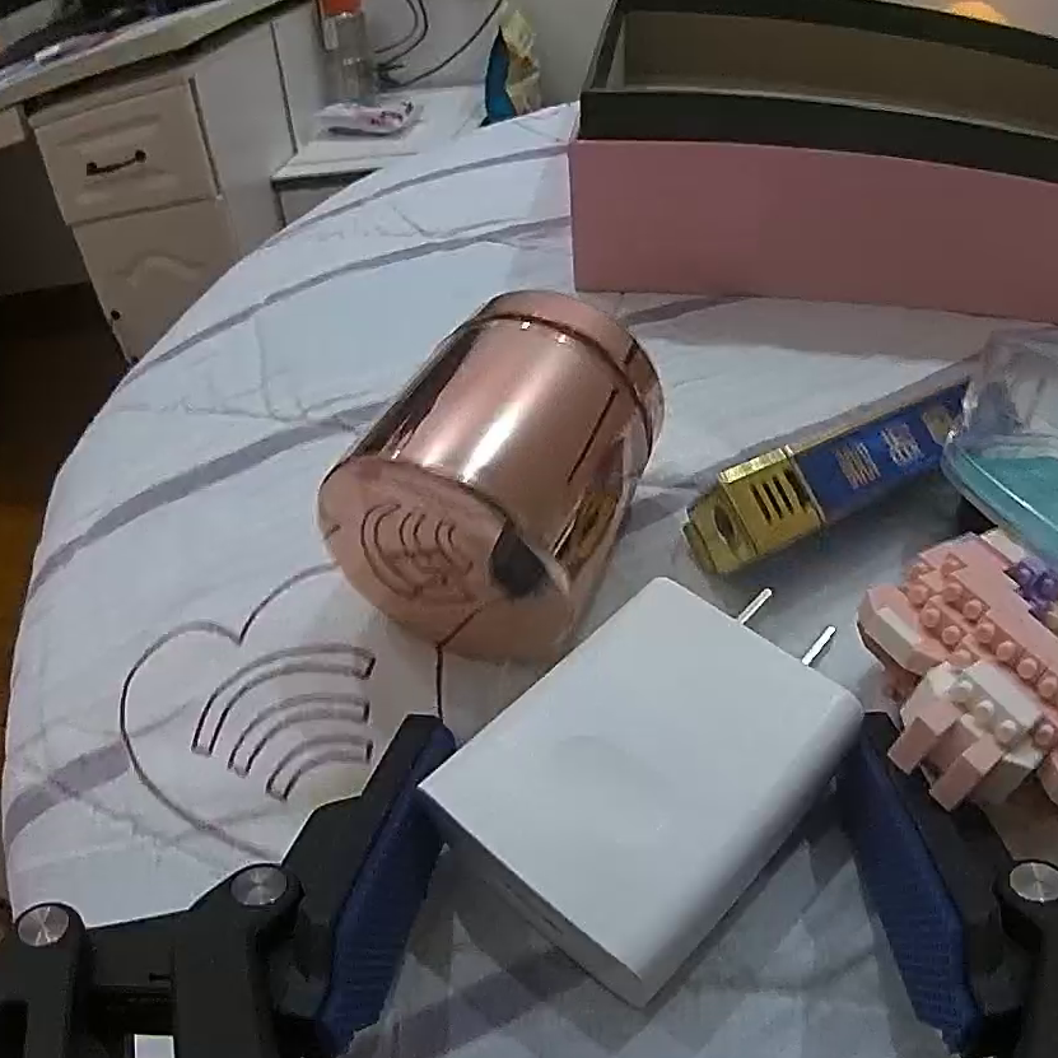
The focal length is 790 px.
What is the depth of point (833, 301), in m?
0.208
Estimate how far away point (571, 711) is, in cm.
10.0
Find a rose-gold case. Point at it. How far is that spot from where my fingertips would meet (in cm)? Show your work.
Where the fingertips would meet: pixel (636, 732), depth ≈ 13.1 cm
Rose-gold case: pixel (476, 513), depth ≈ 10.2 cm
Forward = object depth - fingertip depth = 10.2 - 13.1 = -2.9 cm
Right of the fingertips ≈ -2.1 cm
Down from the fingertips ≈ -3.7 cm
Straight-line distance = √(forward² + right² + down²) = √((-2.9)² + (-2.1)² + (-3.7)²) = 5.1 cm
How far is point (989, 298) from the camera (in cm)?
20.4
